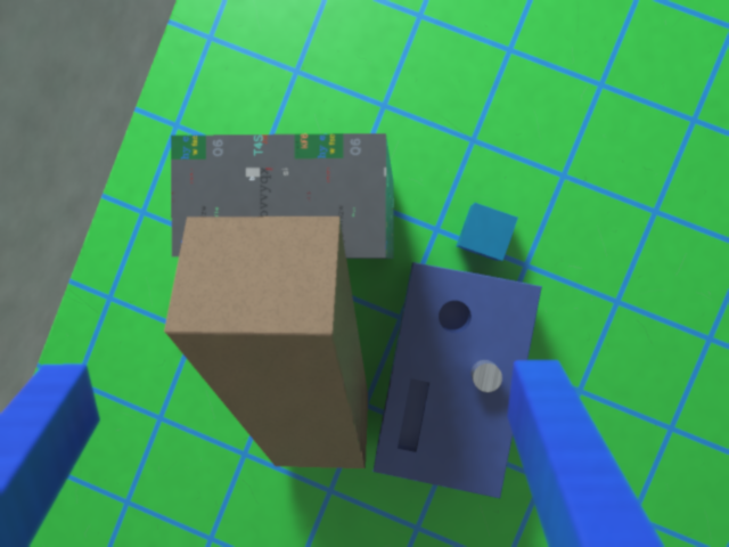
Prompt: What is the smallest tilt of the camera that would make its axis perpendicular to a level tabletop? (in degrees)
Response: about 4 degrees

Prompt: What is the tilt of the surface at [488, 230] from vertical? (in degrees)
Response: about 90 degrees

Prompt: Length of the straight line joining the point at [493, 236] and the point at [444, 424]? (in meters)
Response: about 0.10 m

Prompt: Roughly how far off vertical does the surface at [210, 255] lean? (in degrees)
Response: about 60 degrees

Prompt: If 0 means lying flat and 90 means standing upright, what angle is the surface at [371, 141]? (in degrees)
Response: about 0 degrees

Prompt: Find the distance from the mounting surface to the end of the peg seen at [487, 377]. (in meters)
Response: about 0.01 m

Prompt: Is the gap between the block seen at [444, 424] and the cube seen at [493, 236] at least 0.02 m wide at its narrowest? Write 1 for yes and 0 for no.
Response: 0

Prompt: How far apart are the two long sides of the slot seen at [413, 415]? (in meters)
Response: about 0.01 m

